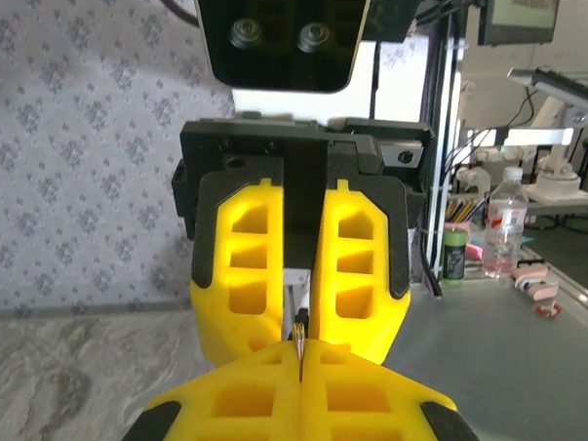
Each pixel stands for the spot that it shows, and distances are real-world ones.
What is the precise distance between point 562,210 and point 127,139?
1141mm

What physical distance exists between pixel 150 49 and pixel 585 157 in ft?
11.459

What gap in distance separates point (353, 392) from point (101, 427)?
0.539 m

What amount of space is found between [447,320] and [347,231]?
0.623 meters

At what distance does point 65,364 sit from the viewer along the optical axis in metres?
0.593

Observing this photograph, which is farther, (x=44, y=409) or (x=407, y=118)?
(x=407, y=118)

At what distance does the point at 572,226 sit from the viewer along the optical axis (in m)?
2.942

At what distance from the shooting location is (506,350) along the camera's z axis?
23.33 inches

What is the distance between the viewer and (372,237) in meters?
0.116

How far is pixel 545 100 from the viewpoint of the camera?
0.682 m

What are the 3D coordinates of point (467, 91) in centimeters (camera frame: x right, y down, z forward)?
(30.3, -22.6, 66.3)

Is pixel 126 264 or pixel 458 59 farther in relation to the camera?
pixel 126 264

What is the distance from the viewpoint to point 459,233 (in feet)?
2.453

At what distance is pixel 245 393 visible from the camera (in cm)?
7.2

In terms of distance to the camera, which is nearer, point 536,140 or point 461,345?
point 461,345

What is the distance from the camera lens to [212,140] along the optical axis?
0.134m

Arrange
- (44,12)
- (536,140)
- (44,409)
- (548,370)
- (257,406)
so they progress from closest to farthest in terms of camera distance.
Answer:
(257,406)
(44,409)
(548,370)
(44,12)
(536,140)

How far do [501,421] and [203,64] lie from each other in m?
0.683

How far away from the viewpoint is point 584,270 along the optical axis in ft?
7.544

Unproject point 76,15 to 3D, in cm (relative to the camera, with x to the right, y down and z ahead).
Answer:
(-34.9, -33.0, 60.6)

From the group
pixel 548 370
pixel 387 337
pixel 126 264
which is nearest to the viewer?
pixel 387 337

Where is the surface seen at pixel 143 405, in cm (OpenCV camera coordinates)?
(-20.4, 25.1, 51.5)

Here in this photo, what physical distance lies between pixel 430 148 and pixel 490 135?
59.8cm
